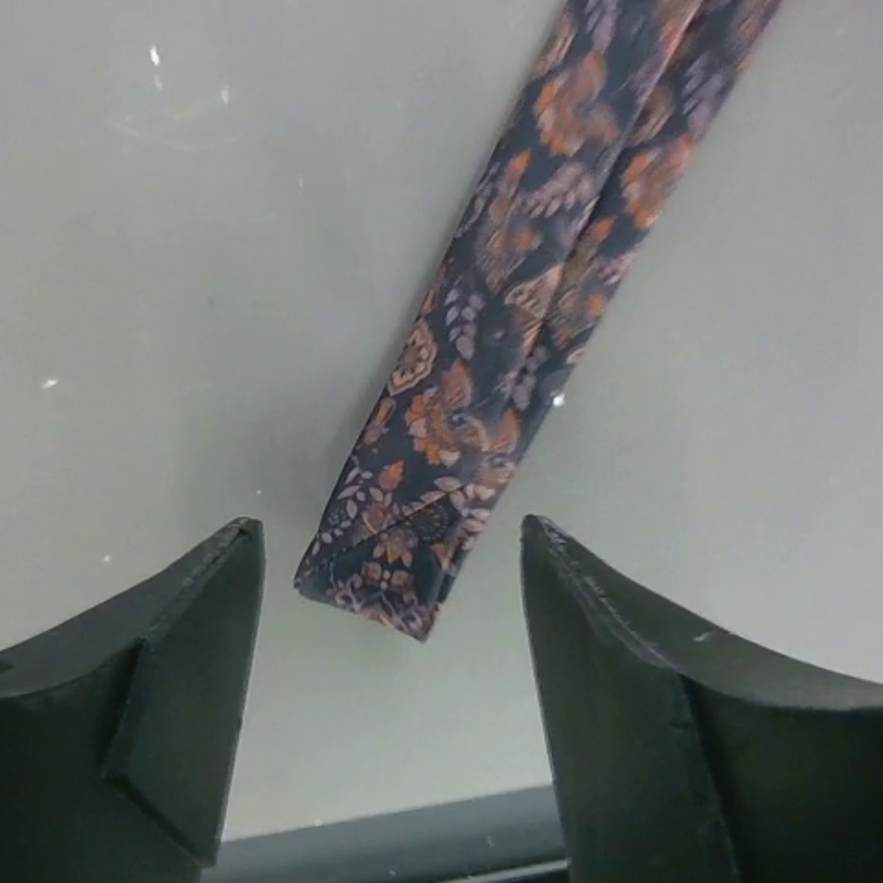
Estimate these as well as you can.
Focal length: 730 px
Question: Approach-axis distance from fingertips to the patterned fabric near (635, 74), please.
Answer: 10.4 centimetres in the pointing direction.

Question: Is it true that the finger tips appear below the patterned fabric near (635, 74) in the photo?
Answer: Yes.

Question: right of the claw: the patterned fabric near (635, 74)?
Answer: yes

